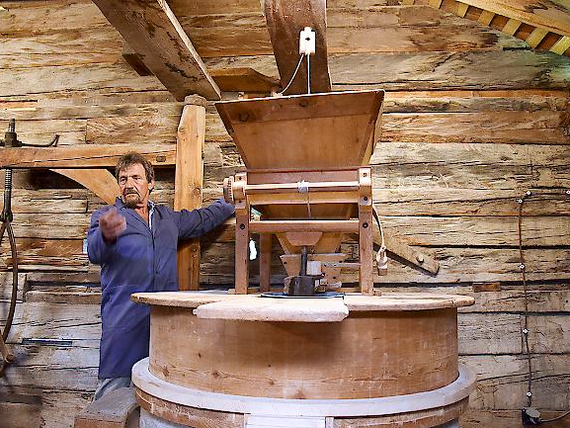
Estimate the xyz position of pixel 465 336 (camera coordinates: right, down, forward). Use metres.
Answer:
(1.17, 0.79, 3.25)

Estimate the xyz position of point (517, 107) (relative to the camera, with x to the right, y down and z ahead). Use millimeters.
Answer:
(1603, -737, 3459)

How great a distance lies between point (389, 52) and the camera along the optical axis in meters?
3.62

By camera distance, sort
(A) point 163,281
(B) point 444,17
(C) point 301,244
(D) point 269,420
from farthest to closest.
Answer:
(B) point 444,17
(A) point 163,281
(C) point 301,244
(D) point 269,420

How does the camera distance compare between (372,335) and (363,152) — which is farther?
(363,152)

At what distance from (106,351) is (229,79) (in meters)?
1.93

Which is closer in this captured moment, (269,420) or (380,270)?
(269,420)

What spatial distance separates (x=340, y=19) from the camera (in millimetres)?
3690

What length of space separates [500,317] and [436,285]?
0.45 metres

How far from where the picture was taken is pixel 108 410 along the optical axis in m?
2.10

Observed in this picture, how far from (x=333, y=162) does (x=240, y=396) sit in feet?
3.65

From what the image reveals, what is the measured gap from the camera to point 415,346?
1.88 metres

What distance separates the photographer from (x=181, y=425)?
192 centimetres

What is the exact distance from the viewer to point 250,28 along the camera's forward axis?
12.2ft

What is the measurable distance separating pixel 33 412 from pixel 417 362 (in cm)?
289

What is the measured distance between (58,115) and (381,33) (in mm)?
2478

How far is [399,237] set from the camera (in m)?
3.39

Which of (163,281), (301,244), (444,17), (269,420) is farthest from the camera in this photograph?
(444,17)

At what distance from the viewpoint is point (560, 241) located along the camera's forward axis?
3.29m

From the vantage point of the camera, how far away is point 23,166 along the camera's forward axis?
3525 millimetres

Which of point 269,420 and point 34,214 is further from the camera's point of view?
point 34,214

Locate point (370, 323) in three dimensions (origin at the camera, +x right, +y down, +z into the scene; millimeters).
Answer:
(311, 396, 1817)

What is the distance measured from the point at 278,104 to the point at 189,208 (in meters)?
1.50
